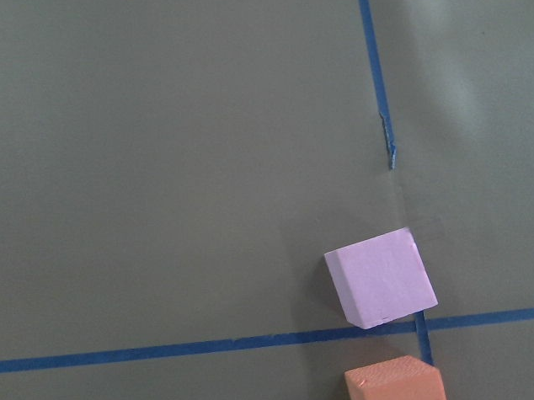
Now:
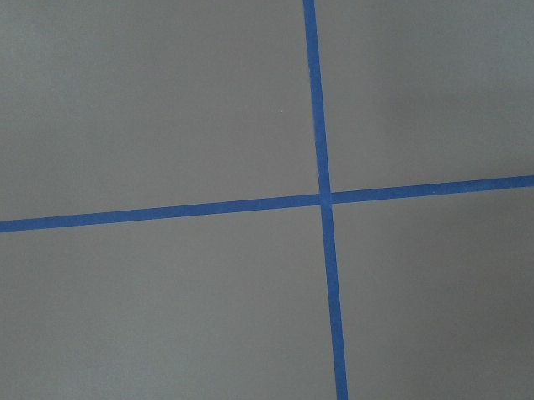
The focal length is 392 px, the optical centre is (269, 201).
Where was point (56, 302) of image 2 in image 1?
out of view
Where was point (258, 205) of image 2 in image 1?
out of view
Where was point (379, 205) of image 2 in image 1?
[9, 377]
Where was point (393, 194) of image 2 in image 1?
[25, 366]
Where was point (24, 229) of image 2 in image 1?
out of view
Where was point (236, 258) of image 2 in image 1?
out of view
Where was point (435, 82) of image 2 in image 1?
[76, 253]
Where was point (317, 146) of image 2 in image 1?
out of view
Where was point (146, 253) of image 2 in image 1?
out of view
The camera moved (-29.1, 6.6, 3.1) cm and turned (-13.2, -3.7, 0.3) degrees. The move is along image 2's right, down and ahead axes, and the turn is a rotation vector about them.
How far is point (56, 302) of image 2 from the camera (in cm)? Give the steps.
In image 1: out of view, so can't triangulate
Depth: about 35.0 cm
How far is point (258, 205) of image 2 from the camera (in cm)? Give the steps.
In image 1: out of view, so can't triangulate
Depth: about 34.1 cm
